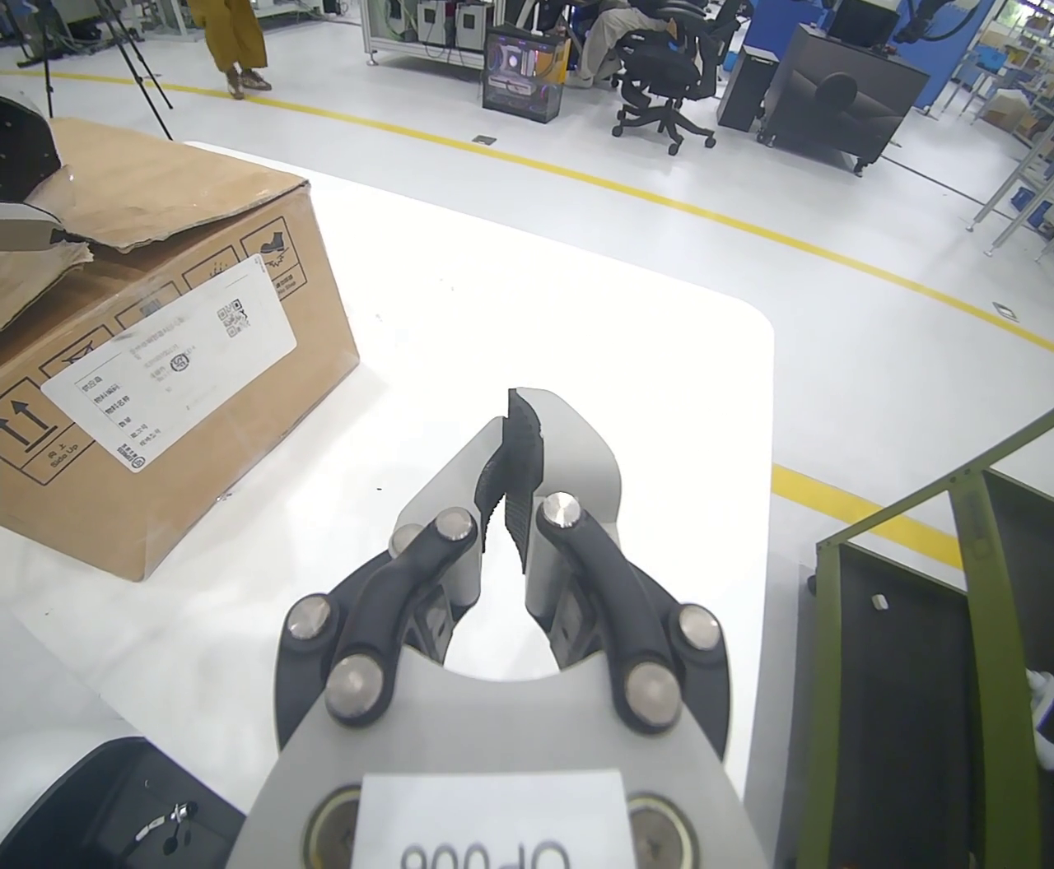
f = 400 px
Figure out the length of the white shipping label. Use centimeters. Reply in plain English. A ruler laid along the white shipping label would read about 12.7 centimetres.
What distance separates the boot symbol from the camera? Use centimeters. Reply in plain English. The distance between the lens and the boot symbol is 24.4 centimetres.
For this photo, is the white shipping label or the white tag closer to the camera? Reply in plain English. In this photo, of the white shipping label and the white tag, the one closer to the camera is the white tag.
